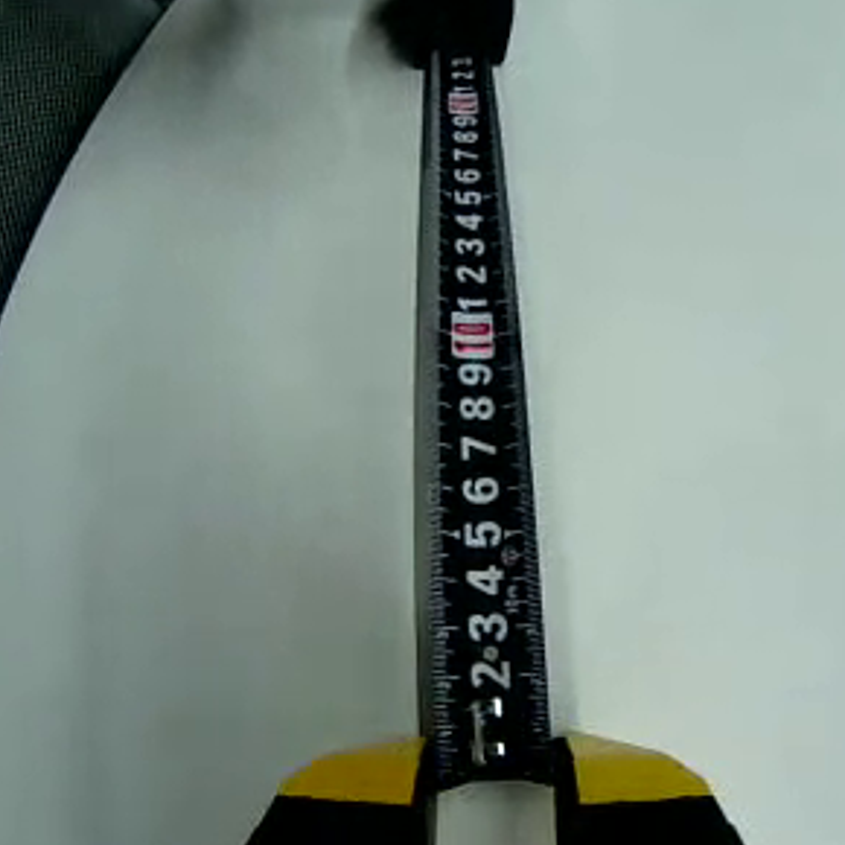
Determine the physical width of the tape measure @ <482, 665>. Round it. It measures about 2 cm.
